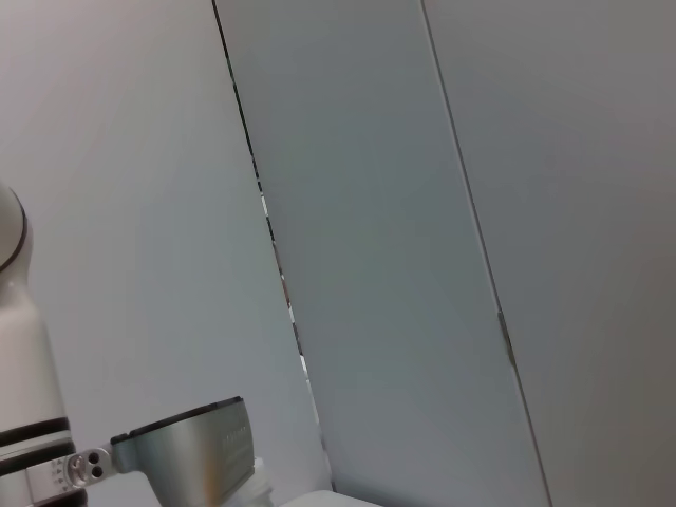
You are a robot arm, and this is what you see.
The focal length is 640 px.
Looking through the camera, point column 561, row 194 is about 19 inches away.
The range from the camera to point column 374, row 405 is 30 inches.
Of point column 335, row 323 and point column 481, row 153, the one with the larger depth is point column 335, row 323.
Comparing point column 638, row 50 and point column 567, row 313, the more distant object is point column 567, row 313.
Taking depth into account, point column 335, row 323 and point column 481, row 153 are 13 inches apart.
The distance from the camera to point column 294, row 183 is 32 inches.
